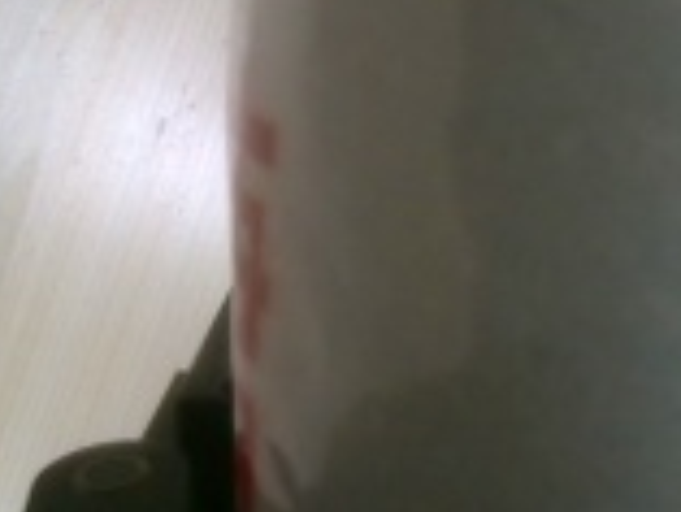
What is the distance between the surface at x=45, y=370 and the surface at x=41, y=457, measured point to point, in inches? 1.6 in
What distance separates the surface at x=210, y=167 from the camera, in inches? 16.0 in
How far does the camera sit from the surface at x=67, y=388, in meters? 0.356 m
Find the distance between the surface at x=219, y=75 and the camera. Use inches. 15.1 in
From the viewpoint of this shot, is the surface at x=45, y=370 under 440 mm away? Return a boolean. True
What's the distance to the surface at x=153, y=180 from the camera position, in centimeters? 36.1 cm
